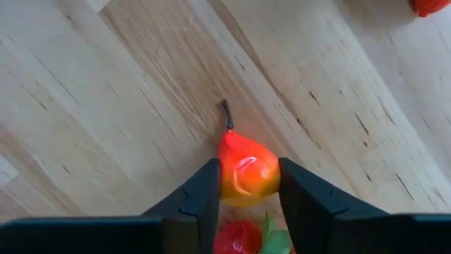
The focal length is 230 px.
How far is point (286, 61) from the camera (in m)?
0.112
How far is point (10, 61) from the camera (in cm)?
11.0
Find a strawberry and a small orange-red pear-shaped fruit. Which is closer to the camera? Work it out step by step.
Strawberry: pixel (242, 236), depth ~ 11.6 cm
Small orange-red pear-shaped fruit: pixel (246, 168), depth ~ 9.4 cm
Compare the depths: 9.4 < 11.6
Closer to the camera: small orange-red pear-shaped fruit
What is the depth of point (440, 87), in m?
0.115
